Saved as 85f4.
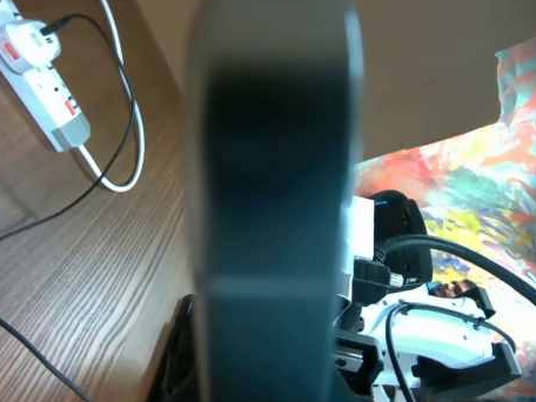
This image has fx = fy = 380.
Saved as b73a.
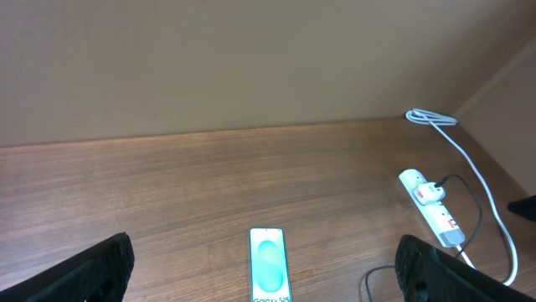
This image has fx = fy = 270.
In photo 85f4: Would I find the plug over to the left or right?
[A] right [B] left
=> B
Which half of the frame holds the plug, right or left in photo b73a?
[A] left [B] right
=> B
